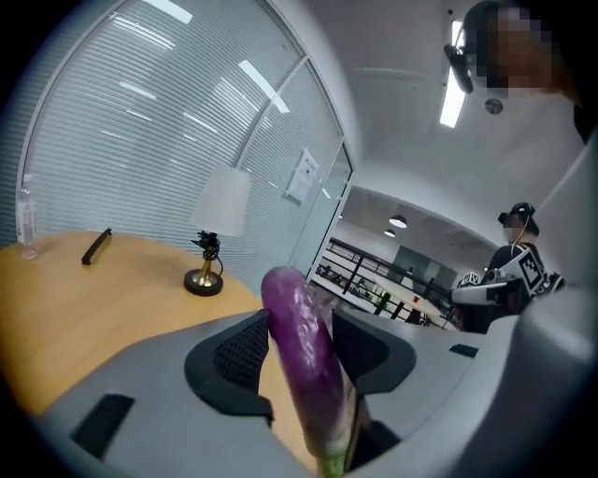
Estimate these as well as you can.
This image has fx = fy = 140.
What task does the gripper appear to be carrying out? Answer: The gripper appears to be picking up or moving a purple vegetable.
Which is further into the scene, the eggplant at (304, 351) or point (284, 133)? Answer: Looks like point (284, 133).
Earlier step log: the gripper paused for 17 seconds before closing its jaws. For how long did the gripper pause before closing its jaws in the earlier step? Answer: The gripper paused for 17 seconds.
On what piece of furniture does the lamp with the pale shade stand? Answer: On the wooden table
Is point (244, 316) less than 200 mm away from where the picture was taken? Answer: Yep
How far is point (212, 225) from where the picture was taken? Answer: Depth: 327 mm.
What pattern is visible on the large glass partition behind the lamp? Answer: Horizontal stripes
